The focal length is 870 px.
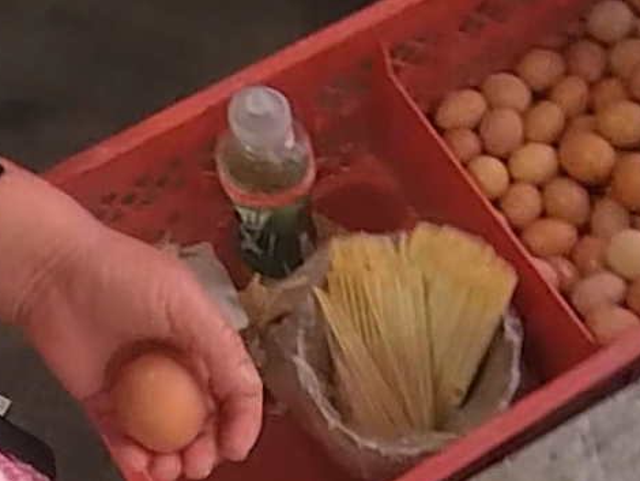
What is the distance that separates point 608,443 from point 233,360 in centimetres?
27.4

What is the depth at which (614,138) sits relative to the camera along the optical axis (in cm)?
79.0

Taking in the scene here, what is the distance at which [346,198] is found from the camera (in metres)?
0.828

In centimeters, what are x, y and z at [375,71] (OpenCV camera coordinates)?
(4.6, -13.5, 73.6)

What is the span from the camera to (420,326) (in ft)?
2.080

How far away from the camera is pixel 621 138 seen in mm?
787

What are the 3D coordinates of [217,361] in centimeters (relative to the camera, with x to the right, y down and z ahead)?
(-4.6, 5.5, 38.6)

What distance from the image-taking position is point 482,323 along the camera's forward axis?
0.634 meters

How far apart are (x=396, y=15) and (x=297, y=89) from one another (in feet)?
0.318

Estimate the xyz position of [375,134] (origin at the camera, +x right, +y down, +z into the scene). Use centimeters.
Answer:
(4.9, -9.0, 77.8)

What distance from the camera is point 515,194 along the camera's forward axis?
2.621 ft

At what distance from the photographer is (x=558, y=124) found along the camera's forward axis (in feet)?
2.670

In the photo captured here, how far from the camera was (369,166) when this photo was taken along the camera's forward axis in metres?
0.799

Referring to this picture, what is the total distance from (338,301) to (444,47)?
26.8 centimetres

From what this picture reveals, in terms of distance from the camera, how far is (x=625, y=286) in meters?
0.711
